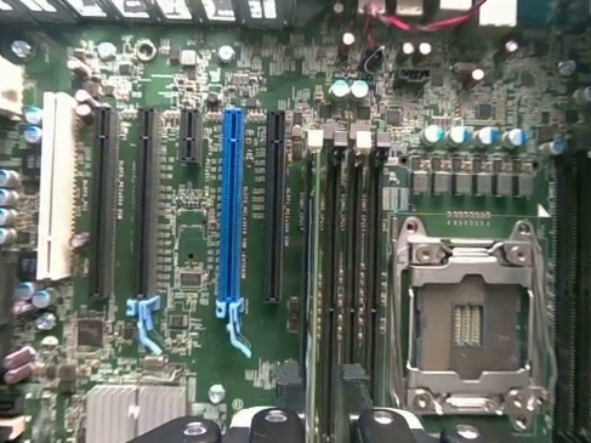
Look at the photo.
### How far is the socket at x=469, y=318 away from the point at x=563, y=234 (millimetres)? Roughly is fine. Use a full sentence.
The Euclidean distance from the socket at x=469, y=318 to the point at x=563, y=234 measures 64 mm.

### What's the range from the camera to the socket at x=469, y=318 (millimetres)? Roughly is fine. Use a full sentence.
Relative to the camera, the socket at x=469, y=318 sits at a depth of 234 mm.

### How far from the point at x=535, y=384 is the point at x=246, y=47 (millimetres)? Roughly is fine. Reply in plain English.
Straight-line distance, the point at x=246, y=47 to the point at x=535, y=384: 218 mm.

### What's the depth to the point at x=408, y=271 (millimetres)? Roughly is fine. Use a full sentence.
From the viewpoint of this photo, the point at x=408, y=271 is 233 mm away.

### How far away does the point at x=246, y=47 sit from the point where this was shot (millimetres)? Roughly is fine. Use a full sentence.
The point at x=246, y=47 has a depth from the camera of 233 mm.

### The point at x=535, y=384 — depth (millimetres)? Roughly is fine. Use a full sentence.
From where the picture was taken, the point at x=535, y=384 is about 235 mm away.

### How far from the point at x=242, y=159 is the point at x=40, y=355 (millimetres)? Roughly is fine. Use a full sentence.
Between the point at x=40, y=355 and the point at x=242, y=159, the distance is 135 mm.

